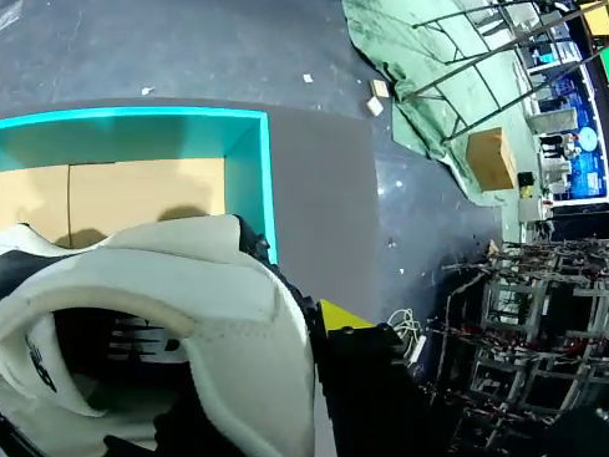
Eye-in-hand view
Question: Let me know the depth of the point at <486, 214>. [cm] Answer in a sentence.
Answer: The point at <486, 214> sits 249.5 cm from the camera.

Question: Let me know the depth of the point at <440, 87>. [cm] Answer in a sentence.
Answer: The point at <440, 87> sits 200.7 cm from the camera.

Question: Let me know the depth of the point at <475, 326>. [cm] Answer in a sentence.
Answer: The point at <475, 326> sits 158.6 cm from the camera.

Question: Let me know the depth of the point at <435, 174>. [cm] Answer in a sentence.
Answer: The point at <435, 174> sits 188.4 cm from the camera.

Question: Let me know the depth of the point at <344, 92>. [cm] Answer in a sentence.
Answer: The point at <344, 92> sits 141.1 cm from the camera.

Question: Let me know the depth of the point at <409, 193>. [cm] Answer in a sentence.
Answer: The point at <409, 193> sits 170.8 cm from the camera.

